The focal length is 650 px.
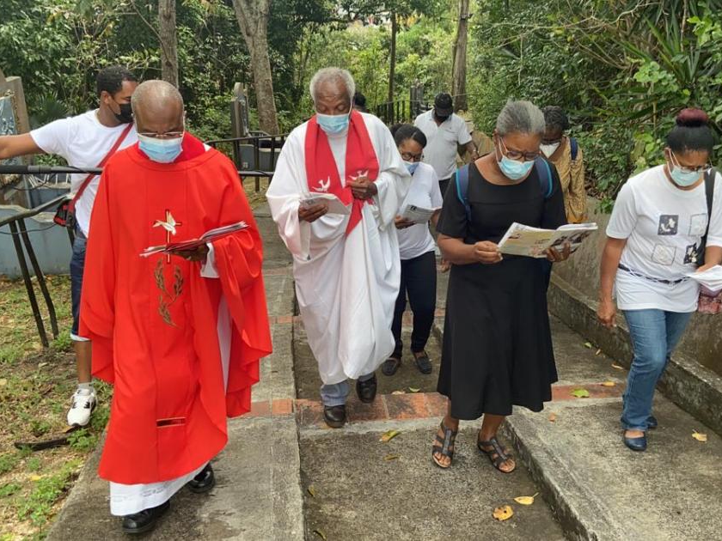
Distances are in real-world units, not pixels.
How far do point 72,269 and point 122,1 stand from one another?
1275 centimetres

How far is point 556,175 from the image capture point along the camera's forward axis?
3003mm

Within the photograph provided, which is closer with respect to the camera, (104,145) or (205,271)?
(205,271)

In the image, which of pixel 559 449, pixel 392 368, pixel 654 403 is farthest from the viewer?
pixel 392 368

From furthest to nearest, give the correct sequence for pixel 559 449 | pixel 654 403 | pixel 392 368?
pixel 392 368
pixel 654 403
pixel 559 449

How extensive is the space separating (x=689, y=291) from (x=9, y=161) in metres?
7.07

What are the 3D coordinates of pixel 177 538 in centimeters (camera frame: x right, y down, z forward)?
(-73, 107, 261)

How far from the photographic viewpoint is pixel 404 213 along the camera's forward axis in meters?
4.11

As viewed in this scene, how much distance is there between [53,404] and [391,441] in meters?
2.15

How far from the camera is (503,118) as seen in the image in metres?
2.76

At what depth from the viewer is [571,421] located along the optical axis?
3.68 meters

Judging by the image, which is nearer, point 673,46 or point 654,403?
point 654,403

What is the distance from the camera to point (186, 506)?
2831mm

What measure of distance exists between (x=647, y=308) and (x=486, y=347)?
0.89 metres

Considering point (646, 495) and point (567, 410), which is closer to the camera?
point (646, 495)

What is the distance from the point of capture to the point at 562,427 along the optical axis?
3608 millimetres

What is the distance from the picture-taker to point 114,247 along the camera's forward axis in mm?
2631

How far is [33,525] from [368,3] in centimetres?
2130

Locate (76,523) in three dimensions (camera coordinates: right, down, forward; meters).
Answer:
(-1.18, 1.05, 2.73)

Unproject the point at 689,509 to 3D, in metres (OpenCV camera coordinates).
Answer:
(1.46, 1.06, 2.85)

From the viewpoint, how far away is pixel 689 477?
3.12 m

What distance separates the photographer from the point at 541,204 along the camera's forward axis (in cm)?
295

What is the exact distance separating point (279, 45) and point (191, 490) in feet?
66.2
